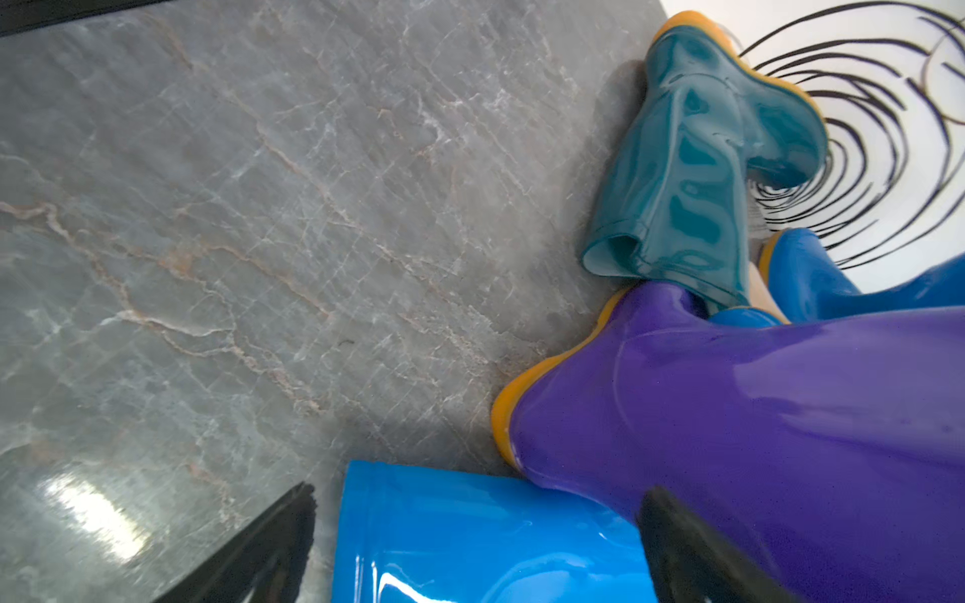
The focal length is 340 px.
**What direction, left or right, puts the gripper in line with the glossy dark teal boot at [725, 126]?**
right

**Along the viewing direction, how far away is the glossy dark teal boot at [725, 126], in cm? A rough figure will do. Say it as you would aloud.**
thirty centimetres

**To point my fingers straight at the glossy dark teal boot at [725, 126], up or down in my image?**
up

